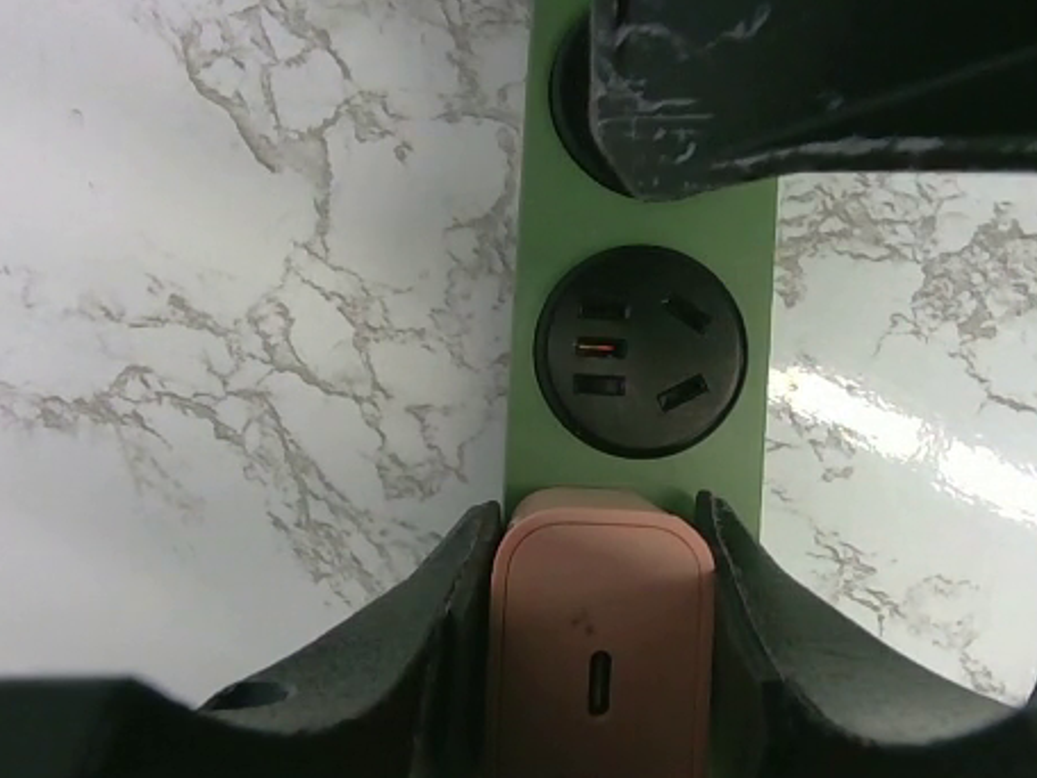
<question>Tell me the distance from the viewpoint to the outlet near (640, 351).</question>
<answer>about 15.3cm</answer>
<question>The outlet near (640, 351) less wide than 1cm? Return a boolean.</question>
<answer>false</answer>
